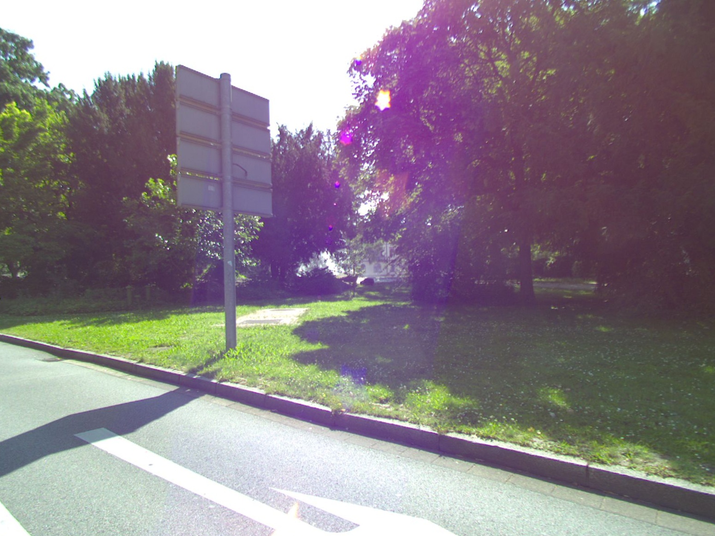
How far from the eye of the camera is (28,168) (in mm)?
19360

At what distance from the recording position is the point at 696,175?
29.2 feet

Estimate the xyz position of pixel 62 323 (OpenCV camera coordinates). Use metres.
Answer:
(-8.81, 1.62, 13.01)

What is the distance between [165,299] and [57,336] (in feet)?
32.1

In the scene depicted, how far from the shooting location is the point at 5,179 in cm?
1894

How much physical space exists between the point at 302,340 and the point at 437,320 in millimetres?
4126

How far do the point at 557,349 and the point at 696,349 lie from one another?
1.81 metres

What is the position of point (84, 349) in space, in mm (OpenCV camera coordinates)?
(-5553, 1614, 8895)

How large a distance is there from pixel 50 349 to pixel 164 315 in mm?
4806

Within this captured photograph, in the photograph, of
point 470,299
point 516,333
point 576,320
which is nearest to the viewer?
point 516,333

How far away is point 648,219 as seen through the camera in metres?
9.56

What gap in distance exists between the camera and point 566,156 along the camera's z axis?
1020 cm

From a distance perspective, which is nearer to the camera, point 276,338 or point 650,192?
point 276,338

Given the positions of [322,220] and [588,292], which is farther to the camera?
[322,220]

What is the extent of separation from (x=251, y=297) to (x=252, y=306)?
341 cm

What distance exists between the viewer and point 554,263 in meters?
33.3

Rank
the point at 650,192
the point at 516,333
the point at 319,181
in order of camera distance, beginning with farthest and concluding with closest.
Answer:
the point at 319,181, the point at 650,192, the point at 516,333

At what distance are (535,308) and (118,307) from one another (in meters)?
14.3

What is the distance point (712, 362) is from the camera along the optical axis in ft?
20.5

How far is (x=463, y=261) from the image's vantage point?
51.5 feet

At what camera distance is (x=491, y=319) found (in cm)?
1156

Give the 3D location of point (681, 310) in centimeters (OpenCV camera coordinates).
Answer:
(689, 89, 1051)

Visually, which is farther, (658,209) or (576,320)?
(576,320)
